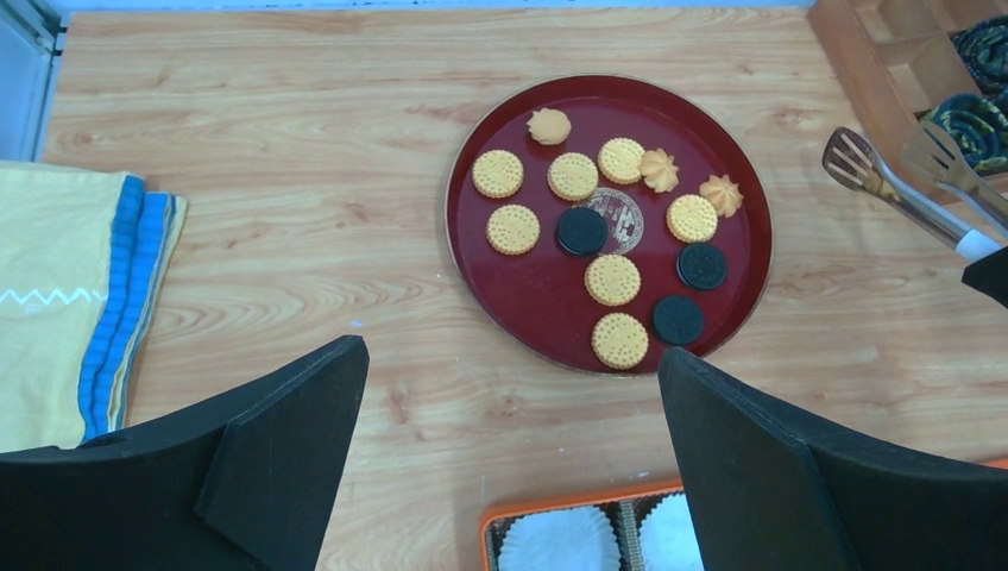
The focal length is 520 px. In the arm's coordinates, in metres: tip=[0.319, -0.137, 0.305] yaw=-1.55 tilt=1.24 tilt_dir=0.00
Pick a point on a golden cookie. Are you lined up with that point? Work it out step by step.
Golden cookie: pixel (617, 333)
Going straight down, the gripper lands at: (488, 440)
Error right in the image ≈ 0.107 m
Error up in the image ≈ 0.089 m
Image right, in the arm's axes = (cos(yaw), sin(yaw)) = (cos(-1.55), sin(-1.55)) = (0.021, -1.000)
Image up, in the arm's axes = (-sin(yaw), cos(yaw)) = (1.000, 0.021)
Move = error right × image right + error up × image up = 0.107 × (0.021, -1.000) + 0.089 × (1.000, 0.021) = (0.091, -0.105) m
New position = tip + move = (0.319, -0.137) + (0.091, -0.105) = (0.410, -0.242) m
Length of the move = √(0.091² + (-0.105)²) = 0.139 m
Lined up (within 0.02 m)? 0.139 ≥ 0.02, so no
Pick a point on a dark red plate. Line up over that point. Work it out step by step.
Dark red plate: pixel (530, 292)
Going straight down, the gripper lands at: (488, 440)
Error right in the image ≈ 0.033 m
Error up in the image ≈ 0.127 m
Image right, in the arm's axes = (cos(yaw), sin(yaw)) = (cos(-1.55), sin(-1.55)) = (0.021, -1.000)
Image up, in the arm's axes = (-sin(yaw), cos(yaw)) = (1.000, 0.021)
Move = error right × image right + error up × image up = 0.033 × (0.021, -1.000) + 0.127 × (1.000, 0.021) = (0.128, -0.030) m
New position = tip + move = (0.319, -0.137) + (0.128, -0.030) = (0.447, -0.167) m
Length of the move = √(0.128² + (-0.030)²) = 0.131 m
Lined up to begin with (within 0.02 m)? 0.131 ≥ 0.02, so no
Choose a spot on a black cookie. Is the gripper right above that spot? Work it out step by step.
Black cookie: pixel (676, 318)
Going straight down, the gripper lands at: (488, 440)
Error right in the image ≈ 0.160 m
Error up in the image ≈ 0.105 m
Image right, in the arm's axes = (cos(yaw), sin(yaw)) = (cos(-1.55), sin(-1.55)) = (0.021, -1.000)
Image up, in the arm's axes = (-sin(yaw), cos(yaw)) = (1.000, 0.021)
Move = error right × image right + error up × image up = 0.160 × (0.021, -1.000) + 0.105 × (1.000, 0.021) = (0.108, -0.158) m
New position = tip + move = (0.319, -0.137) + (0.108, -0.158) = (0.427, -0.295) m
Length of the move = √(0.108² + (-0.158)²) = 0.191 m
Lined up (within 0.02 m)? 0.191 ≥ 0.02, so no
